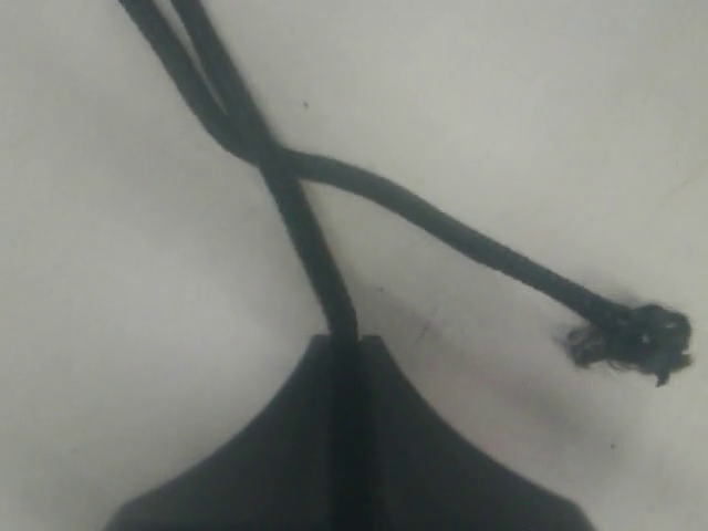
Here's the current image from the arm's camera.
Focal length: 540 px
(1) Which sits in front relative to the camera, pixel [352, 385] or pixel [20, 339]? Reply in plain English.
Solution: pixel [352, 385]
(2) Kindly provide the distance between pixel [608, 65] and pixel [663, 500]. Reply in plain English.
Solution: It's about 10.2 centimeters.
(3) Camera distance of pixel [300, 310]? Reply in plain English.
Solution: 12.9 centimeters.
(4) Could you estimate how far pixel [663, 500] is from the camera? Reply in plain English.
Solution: About 12.3 centimeters.
